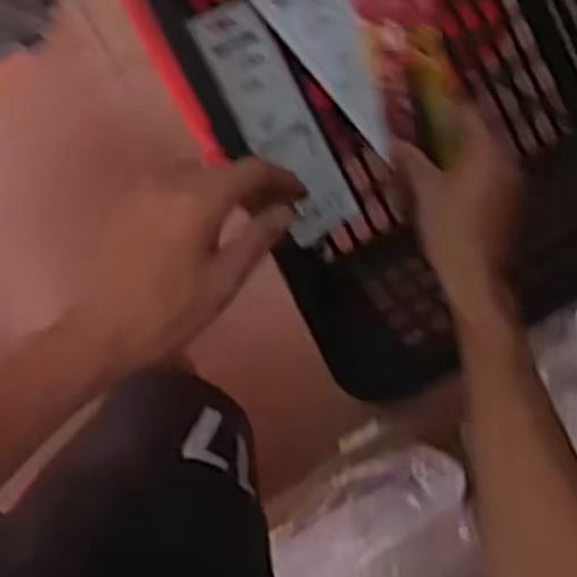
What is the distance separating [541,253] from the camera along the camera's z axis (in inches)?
29.85

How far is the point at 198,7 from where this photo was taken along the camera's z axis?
78.4 cm

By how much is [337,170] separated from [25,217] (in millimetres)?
656

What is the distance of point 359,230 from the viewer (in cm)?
84.9

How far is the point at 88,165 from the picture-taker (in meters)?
1.31

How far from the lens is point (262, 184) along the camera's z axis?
46.8cm

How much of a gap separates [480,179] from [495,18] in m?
0.31

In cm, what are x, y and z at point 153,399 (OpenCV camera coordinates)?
(-11.2, 8.9, 78.6)

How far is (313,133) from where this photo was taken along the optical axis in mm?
814

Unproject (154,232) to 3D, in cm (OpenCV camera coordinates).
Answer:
(-6.4, -2.8, 44.0)

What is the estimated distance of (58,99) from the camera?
1265 mm

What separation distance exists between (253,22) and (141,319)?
429 mm

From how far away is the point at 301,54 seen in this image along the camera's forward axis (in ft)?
2.60

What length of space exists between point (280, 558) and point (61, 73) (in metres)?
0.72

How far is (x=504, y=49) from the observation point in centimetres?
83.6

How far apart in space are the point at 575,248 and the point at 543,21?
0.23 m

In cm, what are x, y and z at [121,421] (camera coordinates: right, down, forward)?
(-13.5, 10.4, 77.3)
